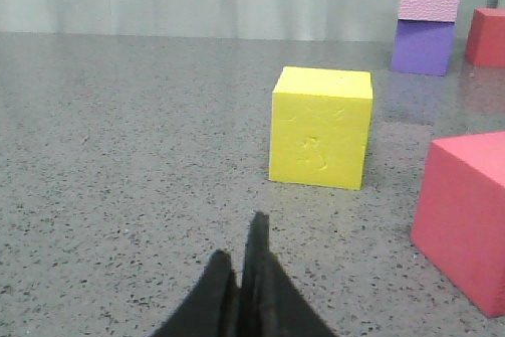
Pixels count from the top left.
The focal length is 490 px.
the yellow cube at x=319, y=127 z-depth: 0.303 metres.
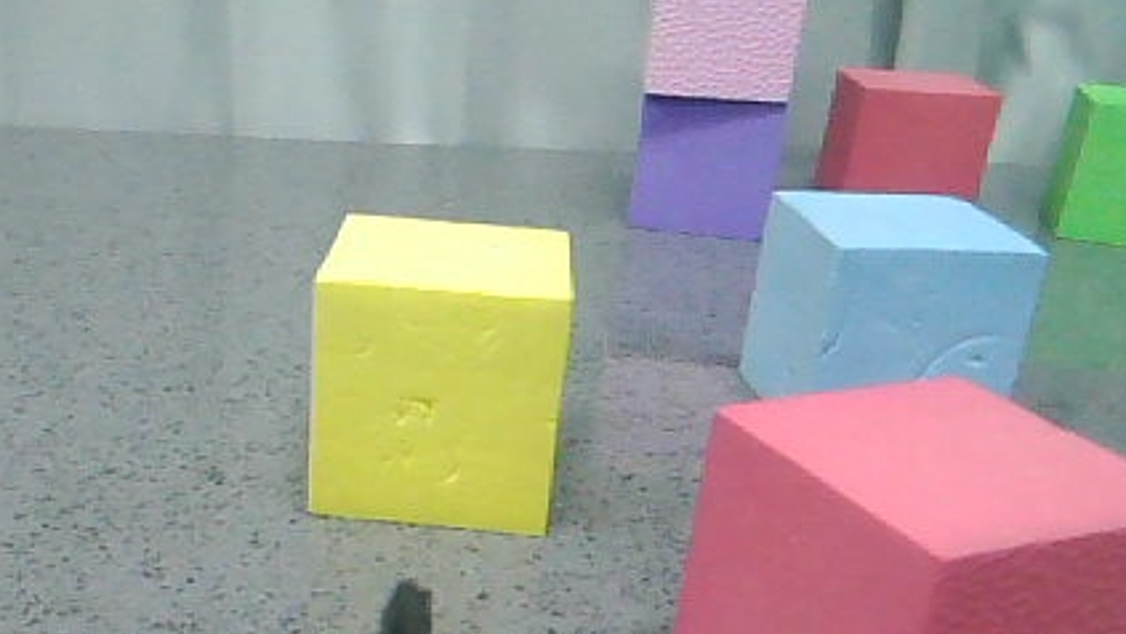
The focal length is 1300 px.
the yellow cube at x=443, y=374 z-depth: 0.307 metres.
